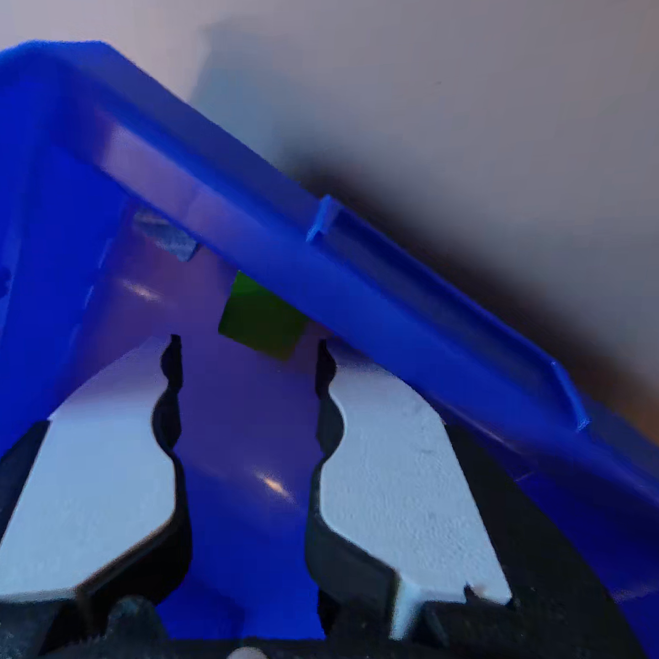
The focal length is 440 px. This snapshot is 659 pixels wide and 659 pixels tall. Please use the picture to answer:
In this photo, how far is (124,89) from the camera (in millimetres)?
87

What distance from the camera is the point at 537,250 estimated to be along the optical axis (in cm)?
14.4

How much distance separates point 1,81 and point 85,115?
0.050 ft

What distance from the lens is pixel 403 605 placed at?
0.06 metres

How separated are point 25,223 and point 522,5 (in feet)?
0.41

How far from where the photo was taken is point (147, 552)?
0.06 meters

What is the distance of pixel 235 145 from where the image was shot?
0.339 feet

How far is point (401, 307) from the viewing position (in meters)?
0.10

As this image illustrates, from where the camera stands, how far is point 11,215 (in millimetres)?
91

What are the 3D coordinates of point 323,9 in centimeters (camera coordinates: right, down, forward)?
(-0.4, -7.6, 11.7)

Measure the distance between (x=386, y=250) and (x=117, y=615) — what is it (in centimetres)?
9.5

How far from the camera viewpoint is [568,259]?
145mm

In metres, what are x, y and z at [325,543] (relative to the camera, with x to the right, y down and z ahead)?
(-0.001, 0.035, 0.069)

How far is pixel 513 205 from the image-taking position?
0.14 m

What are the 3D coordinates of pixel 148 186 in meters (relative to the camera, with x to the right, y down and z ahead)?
(-0.039, -0.030, 0.091)
